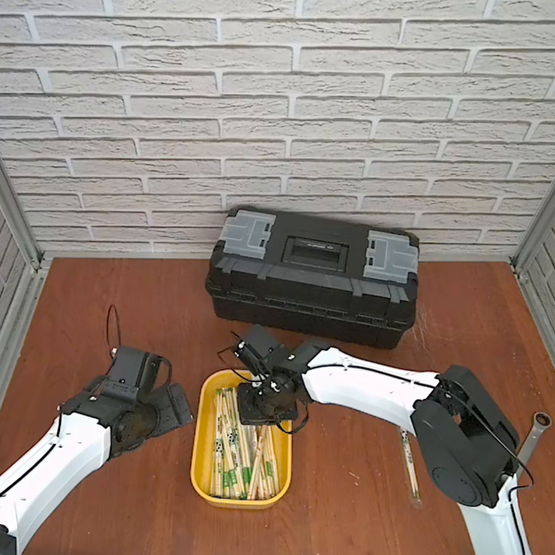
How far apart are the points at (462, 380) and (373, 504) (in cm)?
40.2
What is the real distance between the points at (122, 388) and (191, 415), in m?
0.157
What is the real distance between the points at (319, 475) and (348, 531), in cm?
10.2
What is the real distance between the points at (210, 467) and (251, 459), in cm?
7.4
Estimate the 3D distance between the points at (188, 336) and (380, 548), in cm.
54.2
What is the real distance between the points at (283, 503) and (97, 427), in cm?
41.5
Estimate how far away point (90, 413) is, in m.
0.608
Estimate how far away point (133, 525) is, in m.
0.845
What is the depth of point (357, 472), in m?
0.907
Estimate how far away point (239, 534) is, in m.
0.839
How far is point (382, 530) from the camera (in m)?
0.843
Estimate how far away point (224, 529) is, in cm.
84.1
